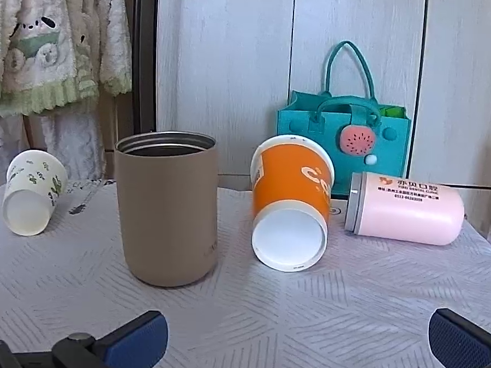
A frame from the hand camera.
Cutting a strip off one side of this photo to lose the orange paper cup located at column 289, row 204 but keep the tan metal cup located at column 167, row 209, which side should I cut, right or left?
right
For someone looking through this camera's viewfinder, is the tan metal cup located at column 167, row 209 on their right or left?
left
Seen by the camera, which item is not farther left, the pink tumbler or the orange paper cup located at column 289, row 204?
the pink tumbler
Placing a thin print of this photo face down on a lightbox and looking down through the paper, which side would the pink tumbler appear on: right or left?
left
